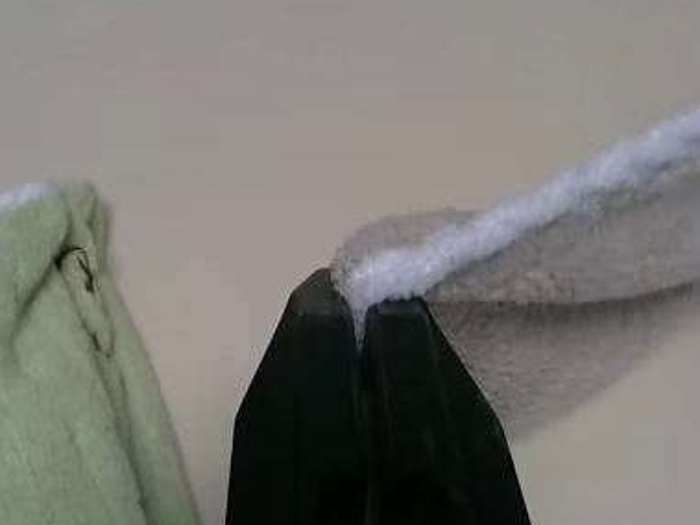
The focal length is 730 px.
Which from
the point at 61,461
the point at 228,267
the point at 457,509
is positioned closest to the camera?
the point at 457,509

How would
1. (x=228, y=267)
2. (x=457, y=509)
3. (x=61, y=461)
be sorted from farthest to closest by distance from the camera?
(x=228, y=267), (x=61, y=461), (x=457, y=509)

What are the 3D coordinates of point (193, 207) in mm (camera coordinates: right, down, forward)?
(-68, -23, 309)

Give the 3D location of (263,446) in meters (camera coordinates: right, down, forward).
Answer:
(-0.010, 0.020, 0.080)

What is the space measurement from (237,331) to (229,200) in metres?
0.065

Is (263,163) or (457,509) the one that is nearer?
(457,509)

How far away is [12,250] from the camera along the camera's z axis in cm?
23.9

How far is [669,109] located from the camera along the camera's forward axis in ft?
1.079

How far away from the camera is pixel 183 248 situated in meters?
0.296

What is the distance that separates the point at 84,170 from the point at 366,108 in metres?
0.134

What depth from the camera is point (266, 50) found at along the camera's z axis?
0.368 m

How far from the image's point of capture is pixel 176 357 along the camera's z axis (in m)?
0.269

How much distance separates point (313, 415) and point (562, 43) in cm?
31.9

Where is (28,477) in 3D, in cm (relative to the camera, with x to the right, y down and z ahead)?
(-8.9, 6.0, 19.7)

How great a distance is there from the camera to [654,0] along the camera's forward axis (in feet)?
1.229

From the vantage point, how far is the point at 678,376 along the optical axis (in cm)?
25.2

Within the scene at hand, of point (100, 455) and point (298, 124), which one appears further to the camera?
point (298, 124)

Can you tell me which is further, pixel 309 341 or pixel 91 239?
pixel 91 239

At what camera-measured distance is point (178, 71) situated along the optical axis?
36.4 centimetres

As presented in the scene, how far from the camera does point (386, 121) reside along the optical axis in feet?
1.094

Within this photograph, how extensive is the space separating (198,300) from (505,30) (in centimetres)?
20.7

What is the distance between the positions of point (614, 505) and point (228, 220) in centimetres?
17.4

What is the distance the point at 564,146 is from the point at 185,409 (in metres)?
0.190
